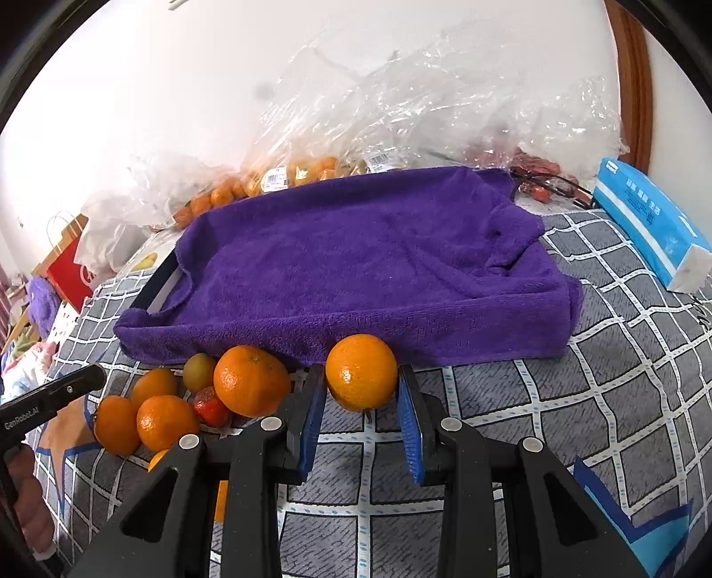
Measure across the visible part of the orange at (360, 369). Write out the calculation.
Physical size: about 3.3 cm
Endpoints: (352, 335), (371, 409)
Size in the image = sqrt((371 - 352)^2 + (409 - 335)^2) = 76 px
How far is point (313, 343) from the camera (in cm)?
14.0
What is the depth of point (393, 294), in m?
0.182
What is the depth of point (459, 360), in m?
0.136
